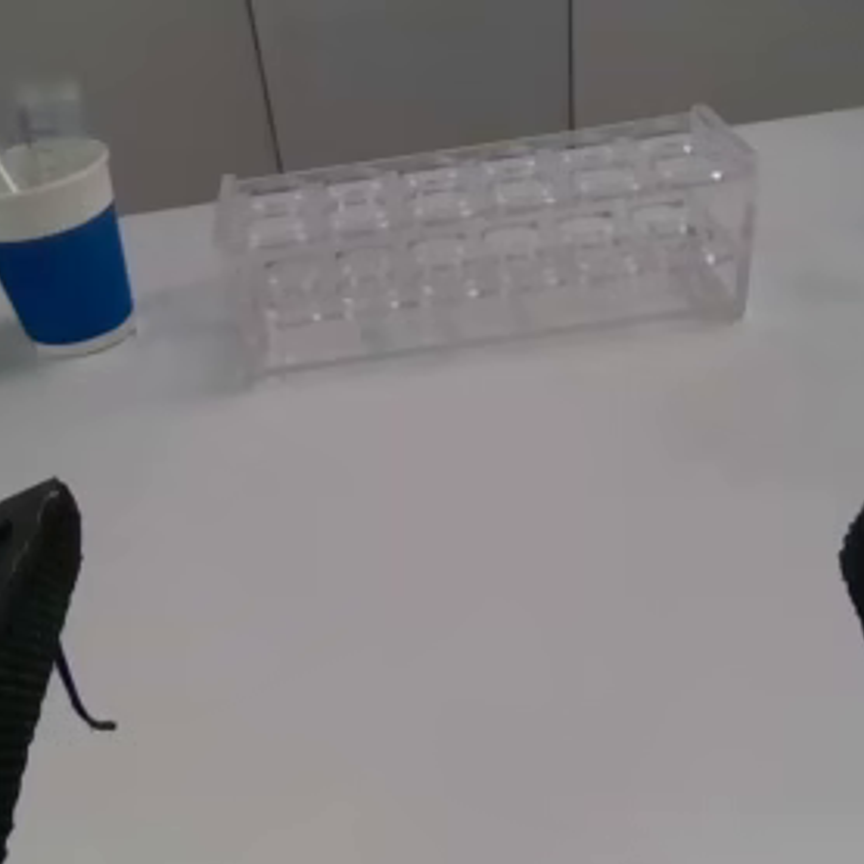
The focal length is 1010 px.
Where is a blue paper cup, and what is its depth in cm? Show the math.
Location: (45, 222)
Opposite edges: (25, 150), (60, 355)
Size in the image = √((60 − 25)² + (355 − 150)²) = 208 px
Physical size ≈ 10.0 cm
Distance = focal length × physical size / size in the image = 1010 × 10.0 / 208 = 48.6 cm
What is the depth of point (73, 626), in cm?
36.9
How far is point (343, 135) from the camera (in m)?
1.33
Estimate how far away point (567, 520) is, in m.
0.38
